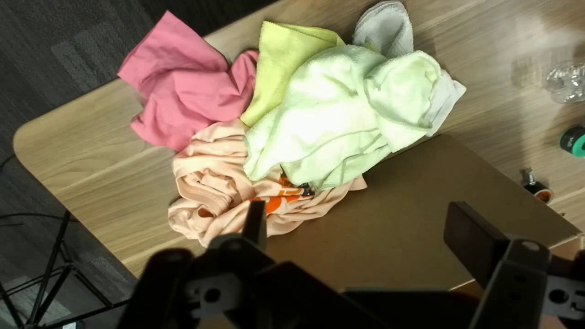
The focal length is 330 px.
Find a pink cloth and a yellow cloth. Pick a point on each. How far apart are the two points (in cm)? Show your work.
Pink cloth: pixel (195, 92), depth ≈ 44.0 cm
Yellow cloth: pixel (291, 42), depth ≈ 45.0 cm
Difference across the image ≈ 14.3 cm
Depth difference = 45.0 − 44.0 = 1.0 cm
Total distance = √(difference across the image² + depth difference²) = √(14.3² + 1.0²) = 14.3 cm
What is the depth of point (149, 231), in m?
0.59
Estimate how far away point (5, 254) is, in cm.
148.1
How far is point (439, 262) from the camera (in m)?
0.42
